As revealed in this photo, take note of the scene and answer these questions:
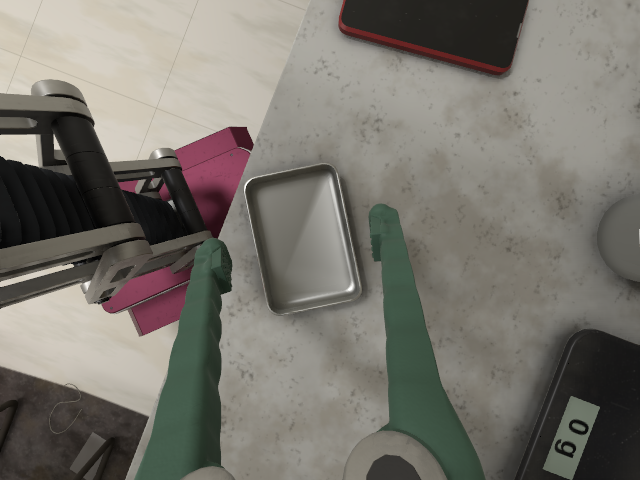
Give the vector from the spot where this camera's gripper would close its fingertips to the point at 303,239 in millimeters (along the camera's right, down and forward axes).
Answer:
(1, 2, 33)

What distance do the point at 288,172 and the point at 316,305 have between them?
10.6 centimetres

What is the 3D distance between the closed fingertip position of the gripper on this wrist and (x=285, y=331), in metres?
0.09

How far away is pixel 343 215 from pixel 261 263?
75 mm

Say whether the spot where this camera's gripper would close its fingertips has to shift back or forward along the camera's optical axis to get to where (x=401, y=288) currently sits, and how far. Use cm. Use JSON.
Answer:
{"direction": "back", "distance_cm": 8.2}

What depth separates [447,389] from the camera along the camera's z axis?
0.21 meters

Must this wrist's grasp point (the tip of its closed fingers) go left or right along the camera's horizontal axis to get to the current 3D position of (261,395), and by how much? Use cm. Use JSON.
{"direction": "left", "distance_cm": 3.4}

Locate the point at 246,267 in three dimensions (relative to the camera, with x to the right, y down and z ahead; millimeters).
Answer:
(-61, 23, 208)

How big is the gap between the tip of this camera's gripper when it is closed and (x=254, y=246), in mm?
54

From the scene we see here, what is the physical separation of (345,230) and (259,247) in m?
0.07

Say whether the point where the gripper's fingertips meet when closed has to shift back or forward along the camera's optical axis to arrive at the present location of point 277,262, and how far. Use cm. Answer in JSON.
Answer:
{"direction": "forward", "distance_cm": 3.3}

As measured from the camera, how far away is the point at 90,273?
0.43m

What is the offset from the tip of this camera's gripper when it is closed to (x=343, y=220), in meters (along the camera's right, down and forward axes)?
(0.034, -0.013, 0.030)

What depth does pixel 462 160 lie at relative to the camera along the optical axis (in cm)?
20.8

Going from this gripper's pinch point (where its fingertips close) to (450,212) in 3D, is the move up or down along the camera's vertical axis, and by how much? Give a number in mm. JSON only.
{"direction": "up", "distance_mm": 21}

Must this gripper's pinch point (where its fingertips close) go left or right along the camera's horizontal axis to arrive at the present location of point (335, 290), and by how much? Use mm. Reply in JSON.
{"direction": "right", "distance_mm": 27}

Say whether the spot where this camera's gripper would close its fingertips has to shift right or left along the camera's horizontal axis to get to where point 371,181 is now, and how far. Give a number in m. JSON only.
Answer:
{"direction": "right", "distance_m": 0.058}

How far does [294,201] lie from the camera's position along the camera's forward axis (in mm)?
206

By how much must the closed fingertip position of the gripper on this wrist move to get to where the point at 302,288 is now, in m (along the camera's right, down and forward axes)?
(0.000, 0.043, 0.033)

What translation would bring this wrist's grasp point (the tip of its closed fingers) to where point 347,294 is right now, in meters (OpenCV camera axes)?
(0.037, 0.047, 0.031)
